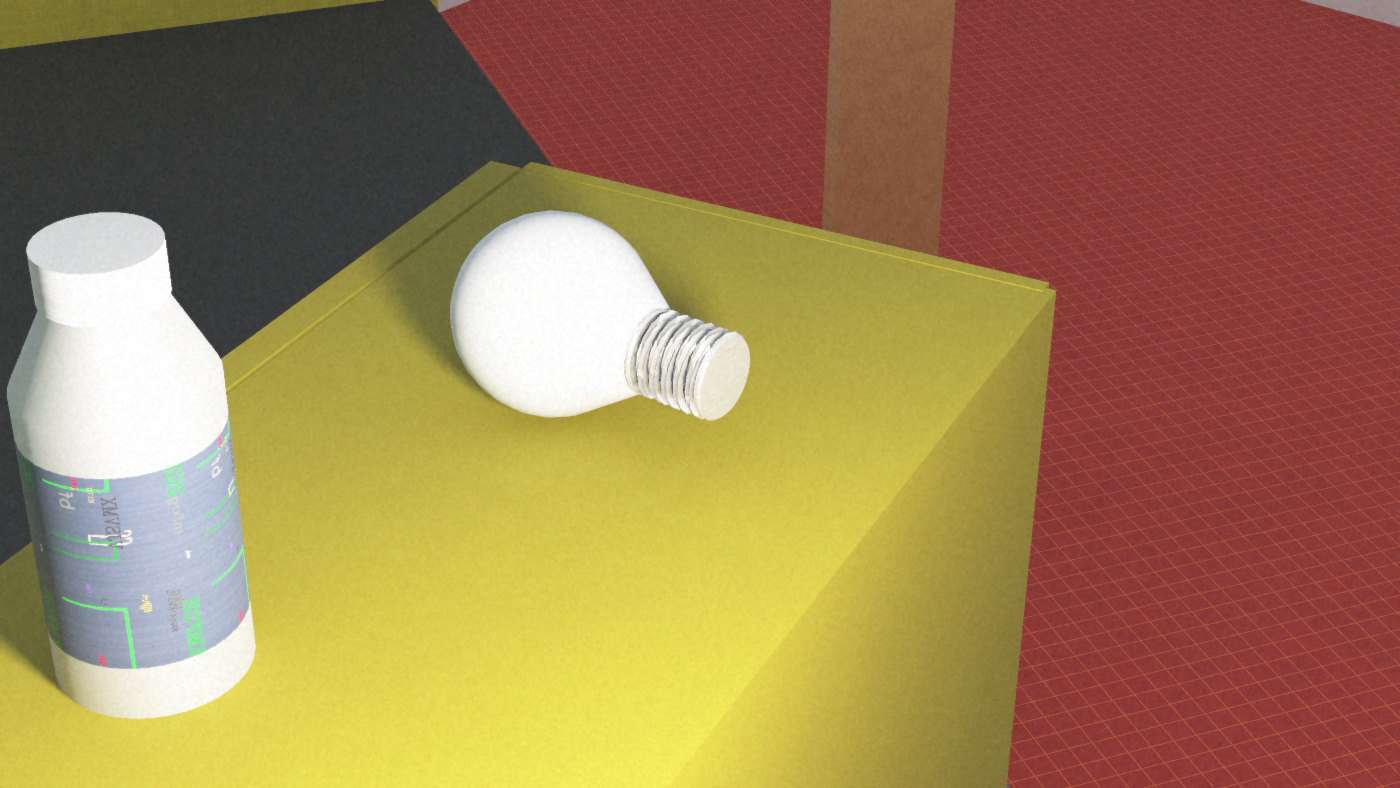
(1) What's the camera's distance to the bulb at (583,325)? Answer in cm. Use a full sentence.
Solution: The distance from the camera to the bulb at (583,325) comes out to 63.0 centimetres.
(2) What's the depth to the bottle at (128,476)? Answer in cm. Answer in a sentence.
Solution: Relative to the camera, the bottle at (128,476) sits at a depth of 51.4 centimetres.
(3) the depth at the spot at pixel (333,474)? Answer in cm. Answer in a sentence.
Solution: The z-distance from the camera to the spot at pixel (333,474) is 64.0 centimetres.
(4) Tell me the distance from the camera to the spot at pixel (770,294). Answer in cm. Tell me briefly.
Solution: The depth of the spot at pixel (770,294) is 73.1 centimetres.
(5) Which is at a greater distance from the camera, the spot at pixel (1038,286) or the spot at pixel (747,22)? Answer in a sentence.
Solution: Of the spot at pixel (1038,286) and the spot at pixel (747,22), the camera is farther from the spot at pixel (747,22).
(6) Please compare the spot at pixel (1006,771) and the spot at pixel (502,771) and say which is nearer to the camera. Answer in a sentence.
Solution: Looking at the spot at pixel (1006,771) and the spot at pixel (502,771), the camera sits closer to the spot at pixel (502,771).
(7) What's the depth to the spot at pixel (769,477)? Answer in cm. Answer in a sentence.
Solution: The distance between the lens and the spot at pixel (769,477) is 64.1 centimetres.
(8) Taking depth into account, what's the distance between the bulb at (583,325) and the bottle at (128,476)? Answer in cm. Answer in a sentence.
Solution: The distance separating the bulb at (583,325) and the bottle at (128,476) is roughly 15.5 centimetres.
